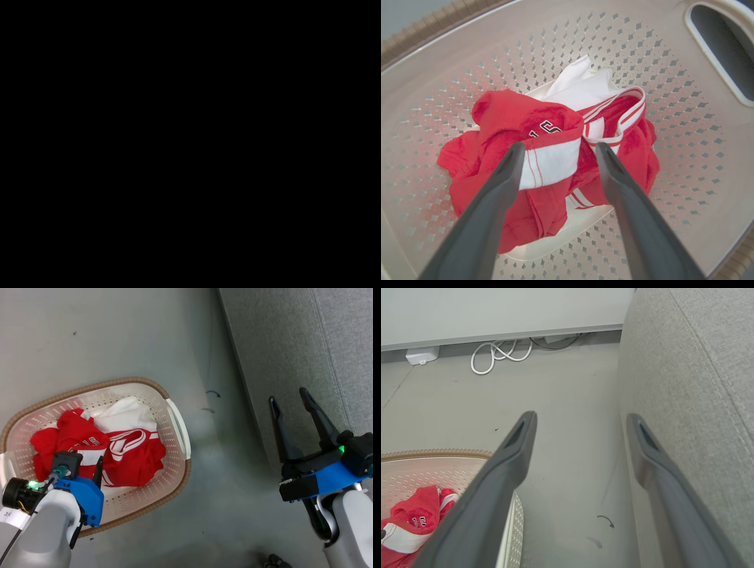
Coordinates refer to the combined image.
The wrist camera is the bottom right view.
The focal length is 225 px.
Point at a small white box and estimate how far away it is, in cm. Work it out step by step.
Position in the image: (422, 355)
Edge pixels: (406, 358), (438, 354)
Apparent size = sqrt((438 - 406)**2 + (358 - 354)**2) = 32 px
Physical size ~ 10.0 cm
Distance from the camera = focal length * physical size / apparent size = 225 * 10.0 / 32 = 70.3 cm
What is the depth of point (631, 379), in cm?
29.9
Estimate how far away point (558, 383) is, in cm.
64.1
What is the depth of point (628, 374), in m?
0.315
